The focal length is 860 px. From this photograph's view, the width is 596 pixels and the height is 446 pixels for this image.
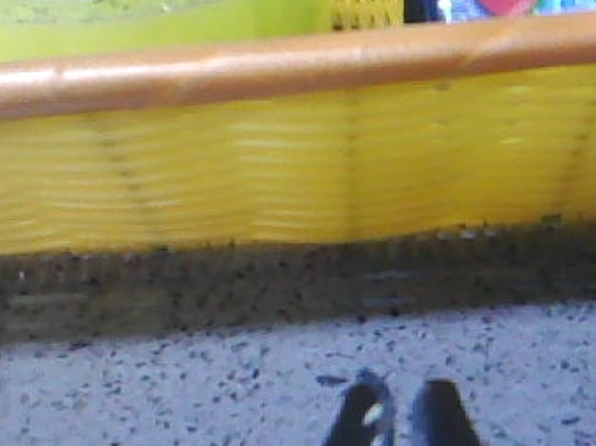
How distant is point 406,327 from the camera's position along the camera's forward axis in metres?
0.19

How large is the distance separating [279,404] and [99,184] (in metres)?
0.06

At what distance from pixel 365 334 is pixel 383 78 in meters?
0.07

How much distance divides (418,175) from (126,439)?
7.6 centimetres

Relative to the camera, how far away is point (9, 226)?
18.7cm

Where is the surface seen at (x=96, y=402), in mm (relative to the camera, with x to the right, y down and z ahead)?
(-40, 36, 180)

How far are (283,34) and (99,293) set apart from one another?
73 mm

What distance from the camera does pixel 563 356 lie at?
0.18 meters

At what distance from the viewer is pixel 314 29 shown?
0.21 meters

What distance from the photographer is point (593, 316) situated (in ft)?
0.61

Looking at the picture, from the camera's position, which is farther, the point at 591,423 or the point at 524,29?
the point at 591,423

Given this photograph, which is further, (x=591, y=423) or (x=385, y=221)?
(x=385, y=221)

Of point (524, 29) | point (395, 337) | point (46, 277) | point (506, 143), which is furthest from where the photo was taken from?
point (46, 277)

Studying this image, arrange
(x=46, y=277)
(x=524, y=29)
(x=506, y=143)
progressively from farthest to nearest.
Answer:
(x=46, y=277) > (x=506, y=143) > (x=524, y=29)

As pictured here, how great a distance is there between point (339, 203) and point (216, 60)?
0.05 m

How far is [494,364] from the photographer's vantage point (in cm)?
17.7

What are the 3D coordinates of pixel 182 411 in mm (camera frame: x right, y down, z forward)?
(-23, 37, 176)

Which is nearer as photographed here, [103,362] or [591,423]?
[591,423]

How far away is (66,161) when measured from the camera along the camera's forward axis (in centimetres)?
16.0

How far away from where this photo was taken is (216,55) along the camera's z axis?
13.9 centimetres

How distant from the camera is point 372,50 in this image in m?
0.14

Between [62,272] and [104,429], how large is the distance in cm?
5.0

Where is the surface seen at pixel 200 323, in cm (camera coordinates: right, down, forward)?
(-2.1, 2.2, 19.5)
